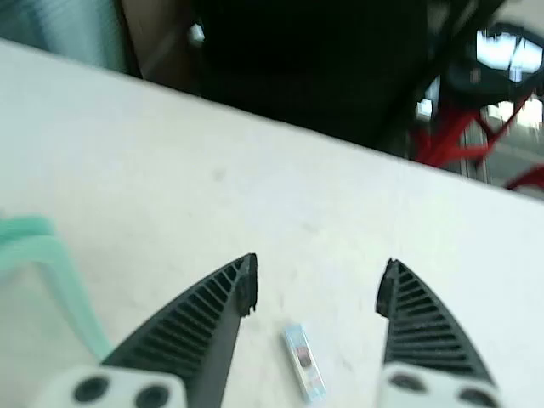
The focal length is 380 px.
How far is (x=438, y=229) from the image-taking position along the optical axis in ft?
1.40

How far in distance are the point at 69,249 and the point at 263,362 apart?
7.68 inches

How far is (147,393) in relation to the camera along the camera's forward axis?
0.237ft

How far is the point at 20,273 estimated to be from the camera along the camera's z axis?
1.046ft

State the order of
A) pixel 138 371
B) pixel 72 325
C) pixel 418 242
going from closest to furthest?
pixel 138 371 → pixel 72 325 → pixel 418 242

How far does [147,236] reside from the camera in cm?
35.8

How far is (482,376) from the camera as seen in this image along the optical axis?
3.04 inches

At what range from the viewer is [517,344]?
364 millimetres

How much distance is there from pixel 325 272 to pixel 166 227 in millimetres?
159

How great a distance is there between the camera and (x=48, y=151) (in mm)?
394

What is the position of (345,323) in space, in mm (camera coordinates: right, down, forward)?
(60, 107, 344)

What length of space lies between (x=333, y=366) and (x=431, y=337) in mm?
258

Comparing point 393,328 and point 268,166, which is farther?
point 268,166

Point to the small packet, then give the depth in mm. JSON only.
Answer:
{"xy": [305, 363], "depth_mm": 317}

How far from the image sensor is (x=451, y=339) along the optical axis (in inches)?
3.37

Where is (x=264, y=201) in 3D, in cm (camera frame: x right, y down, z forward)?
(-1.5, -0.2, 40.5)

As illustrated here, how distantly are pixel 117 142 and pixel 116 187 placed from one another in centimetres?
6.2

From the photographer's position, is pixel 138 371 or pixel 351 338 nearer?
pixel 138 371
